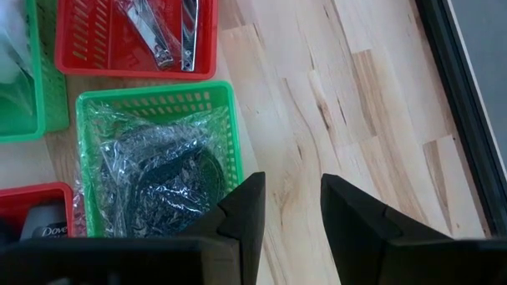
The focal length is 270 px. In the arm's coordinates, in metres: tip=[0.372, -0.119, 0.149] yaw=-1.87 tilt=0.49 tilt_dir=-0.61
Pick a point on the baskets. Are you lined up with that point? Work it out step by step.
Baskets: pixel (171, 164)
Going straight down, the gripper lands at: (252, 170)
Offset right in the image ≈ -0.066 m
Offset up in the image ≈ 0.006 m
Image right, in the arm's axes = (cos(yaw), sin(yaw)) = (cos(-1.87), sin(-1.87)) = (-0.295, -0.956)
Image up, in the arm's axes = (-sin(yaw), cos(yaw)) = (0.956, -0.295)
Move = offset right * image right + offset up * image up = -0.066 * (-0.295, -0.956) + 0.006 * (0.956, -0.295) = (0.025, 0.061) m
Target = tip + move = (0.372, -0.119) + (0.025, 0.061) = (0.397, -0.058) m
Length of the move = sqrt(0.025^2 + 0.061^2) = 0.066 m
Lined up (within 0.02 m)? 0.066 >= 0.02, so no
